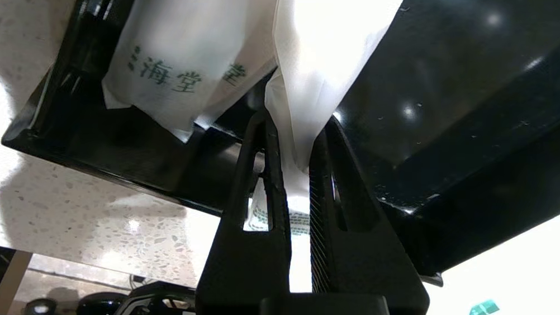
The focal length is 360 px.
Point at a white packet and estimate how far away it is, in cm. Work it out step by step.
Pixel: (193, 18)
Edge pixels: (135, 1), (243, 42)
Apparent size = sqrt((243 - 135)**2 + (42 - 1)**2) = 116 px
Physical size ~ 3.7 cm
Distance from the camera = focal length * physical size / apparent size = 360 * 3.7 / 116 = 11.5 cm
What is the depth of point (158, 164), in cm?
13.8
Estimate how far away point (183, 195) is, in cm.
13.9
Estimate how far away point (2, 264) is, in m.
0.90
